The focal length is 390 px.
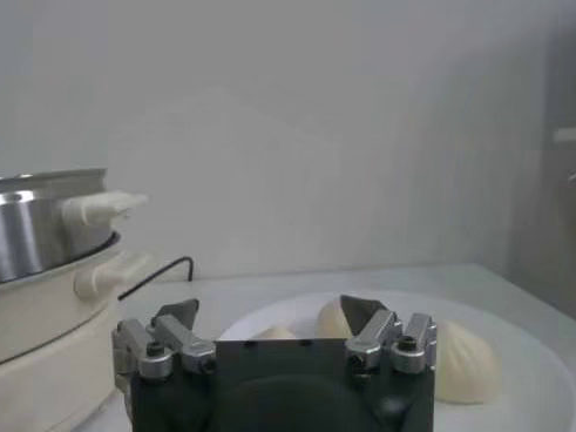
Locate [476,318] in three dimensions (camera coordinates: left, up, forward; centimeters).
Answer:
(-21.0, -11.5, 44.4)

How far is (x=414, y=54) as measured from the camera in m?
0.658

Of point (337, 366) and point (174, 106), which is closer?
point (337, 366)

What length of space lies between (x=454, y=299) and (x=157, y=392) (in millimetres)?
504

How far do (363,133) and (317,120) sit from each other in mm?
81

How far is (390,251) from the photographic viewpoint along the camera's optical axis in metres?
0.702

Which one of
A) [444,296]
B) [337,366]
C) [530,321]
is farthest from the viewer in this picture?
[444,296]

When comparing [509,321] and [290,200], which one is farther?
[290,200]

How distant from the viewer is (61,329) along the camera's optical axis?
0.301 metres

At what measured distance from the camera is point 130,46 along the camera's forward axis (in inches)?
25.78

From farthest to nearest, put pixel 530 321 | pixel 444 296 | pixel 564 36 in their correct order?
pixel 564 36, pixel 444 296, pixel 530 321

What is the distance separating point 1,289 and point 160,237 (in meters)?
0.448

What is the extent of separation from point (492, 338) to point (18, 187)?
1.505 feet

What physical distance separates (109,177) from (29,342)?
1.513ft

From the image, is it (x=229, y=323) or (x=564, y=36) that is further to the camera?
(x=564, y=36)

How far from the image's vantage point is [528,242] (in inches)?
27.46

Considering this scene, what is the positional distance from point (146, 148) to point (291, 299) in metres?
0.384

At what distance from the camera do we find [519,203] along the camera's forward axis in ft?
2.259

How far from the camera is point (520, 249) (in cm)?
69.9

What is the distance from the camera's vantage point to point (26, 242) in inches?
10.65

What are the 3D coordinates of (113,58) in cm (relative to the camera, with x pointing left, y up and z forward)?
(30.7, 27.6, 65.8)

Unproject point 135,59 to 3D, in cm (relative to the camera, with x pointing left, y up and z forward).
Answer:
(26.6, 27.3, 65.8)

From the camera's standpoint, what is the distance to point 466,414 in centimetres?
31.9
